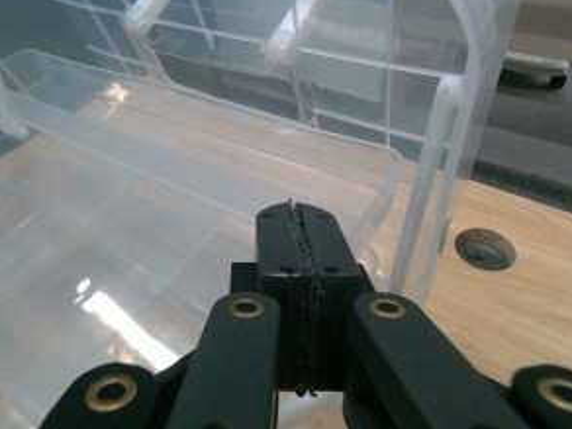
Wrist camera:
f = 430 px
Camera-wise, the spot at (x=516, y=87) or the spot at (x=426, y=337), which is closer?

The spot at (x=426, y=337)

Camera-wise, the spot at (x=516, y=298) or the spot at (x=486, y=142), which is closer?

The spot at (x=516, y=298)

Camera-wise, the spot at (x=543, y=190) or the spot at (x=469, y=283), which is closer?

The spot at (x=469, y=283)

